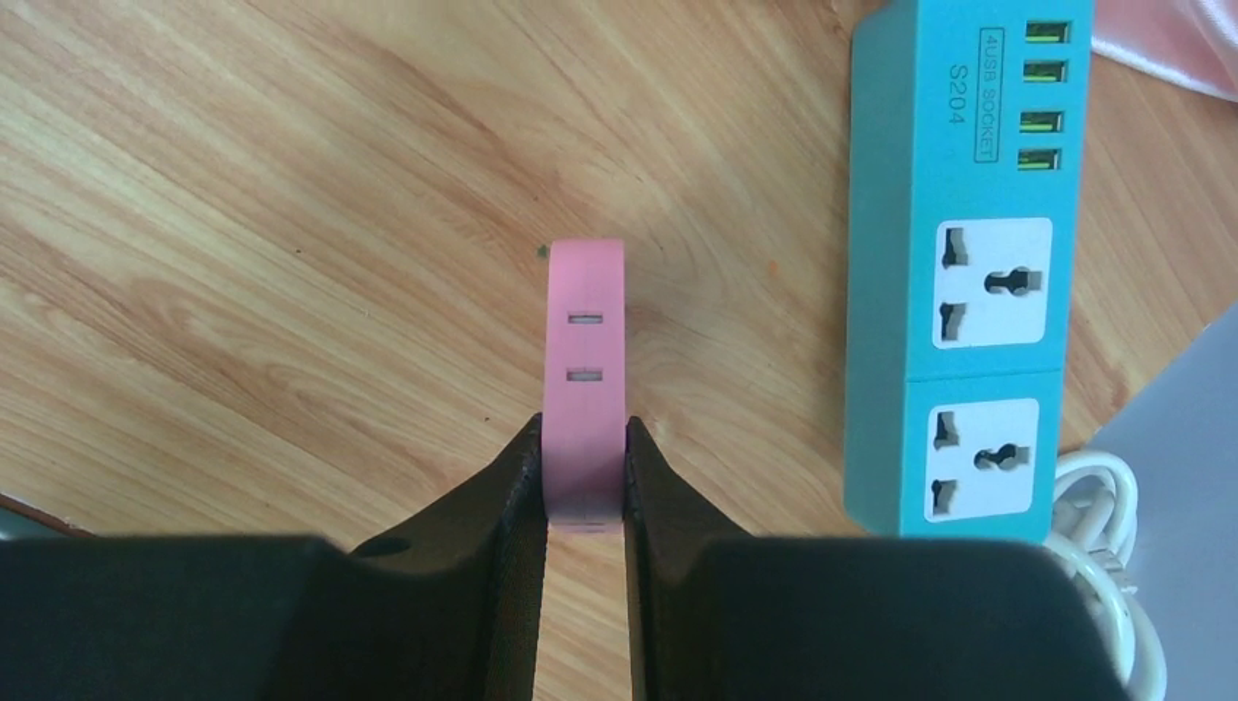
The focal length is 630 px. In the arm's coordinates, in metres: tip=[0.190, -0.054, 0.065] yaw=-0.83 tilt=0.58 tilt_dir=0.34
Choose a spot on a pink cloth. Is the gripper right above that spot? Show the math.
Pink cloth: at (1171, 37)
Where the gripper would land: (588, 429)
Offset right in the image ~ 0.190 m
Offset up in the image ~ 0.093 m
Image right, in the arm's axes = (cos(yaw), sin(yaw)) = (cos(-0.83), sin(-0.83)) = (0.675, -0.738)
Image up, in the arm's axes = (-sin(yaw), cos(yaw)) = (0.738, 0.675)
Move = offset right * image right + offset up * image up = 0.190 * (0.675, -0.738) + 0.093 * (0.738, 0.675) = (0.197, -0.077) m
Target = tip + move = (0.190, -0.054) + (0.197, -0.077) = (0.387, -0.131) m
Length of the move = sqrt(0.197**2 + (-0.077)**2) = 0.212 m
Lined up (within 0.02 m)? 0.212 >= 0.02, so no
